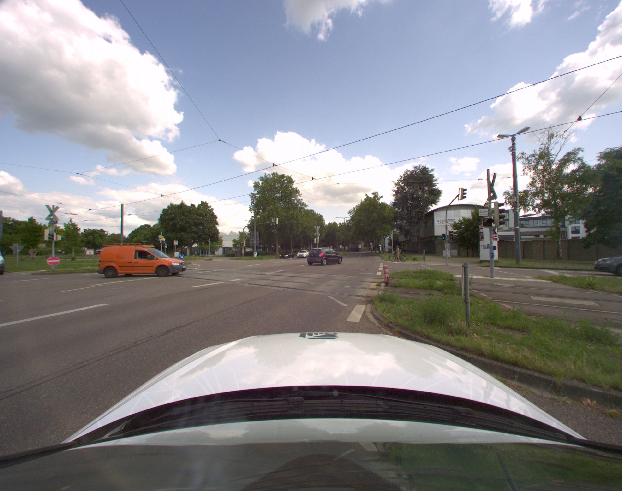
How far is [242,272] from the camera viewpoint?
1583 cm

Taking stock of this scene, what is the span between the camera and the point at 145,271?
43.4 ft

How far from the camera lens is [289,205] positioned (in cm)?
5267

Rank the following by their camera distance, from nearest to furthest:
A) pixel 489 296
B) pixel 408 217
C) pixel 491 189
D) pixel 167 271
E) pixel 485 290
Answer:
1. pixel 489 296
2. pixel 485 290
3. pixel 491 189
4. pixel 167 271
5. pixel 408 217

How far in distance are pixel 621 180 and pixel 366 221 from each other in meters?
31.7

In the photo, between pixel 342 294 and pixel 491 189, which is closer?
pixel 342 294

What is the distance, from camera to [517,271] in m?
14.4

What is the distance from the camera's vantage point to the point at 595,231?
69.7 ft

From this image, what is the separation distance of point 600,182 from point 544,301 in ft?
85.8

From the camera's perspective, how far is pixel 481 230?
910 inches

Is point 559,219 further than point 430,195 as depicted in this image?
No

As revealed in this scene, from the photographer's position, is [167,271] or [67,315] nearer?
[67,315]

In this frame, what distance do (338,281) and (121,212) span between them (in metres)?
57.5

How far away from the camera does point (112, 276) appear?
14.3 metres

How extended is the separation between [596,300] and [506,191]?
25000 millimetres

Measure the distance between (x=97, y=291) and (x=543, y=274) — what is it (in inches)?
820

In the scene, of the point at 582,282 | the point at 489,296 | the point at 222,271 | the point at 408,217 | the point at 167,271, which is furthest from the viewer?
the point at 408,217

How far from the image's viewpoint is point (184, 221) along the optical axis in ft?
160

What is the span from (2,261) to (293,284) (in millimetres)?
22326

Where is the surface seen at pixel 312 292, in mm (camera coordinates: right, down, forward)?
(-111, 1672, 8161)

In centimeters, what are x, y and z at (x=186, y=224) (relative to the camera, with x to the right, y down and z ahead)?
(-2725, -407, 4916)

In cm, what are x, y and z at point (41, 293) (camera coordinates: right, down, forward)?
(-988, 175, 840)

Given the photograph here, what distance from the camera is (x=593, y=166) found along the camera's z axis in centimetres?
2189
